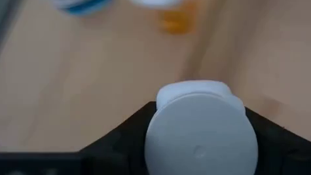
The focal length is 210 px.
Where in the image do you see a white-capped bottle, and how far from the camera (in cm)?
[200, 142], 7.0 cm

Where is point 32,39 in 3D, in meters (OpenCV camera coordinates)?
(-0.126, -0.049, 0.228)

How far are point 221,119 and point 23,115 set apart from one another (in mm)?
218

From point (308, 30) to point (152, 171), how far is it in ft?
0.71

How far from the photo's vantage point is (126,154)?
60 millimetres

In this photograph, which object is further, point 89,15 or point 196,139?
point 89,15

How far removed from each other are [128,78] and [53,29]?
9.7 cm

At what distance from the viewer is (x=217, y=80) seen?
0.22 m

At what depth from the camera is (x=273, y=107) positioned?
202mm

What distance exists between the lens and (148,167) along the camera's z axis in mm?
73

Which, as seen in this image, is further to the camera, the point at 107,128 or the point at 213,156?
the point at 107,128

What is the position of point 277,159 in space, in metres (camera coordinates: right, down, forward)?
(0.037, 0.022, 0.062)

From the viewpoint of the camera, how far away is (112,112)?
19.8 centimetres

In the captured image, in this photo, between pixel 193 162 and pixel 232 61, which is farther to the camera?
pixel 232 61

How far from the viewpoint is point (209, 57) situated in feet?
0.73

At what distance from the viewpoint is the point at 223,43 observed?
219 millimetres

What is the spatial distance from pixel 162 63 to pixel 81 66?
8.0 cm

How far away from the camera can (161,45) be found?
191 mm
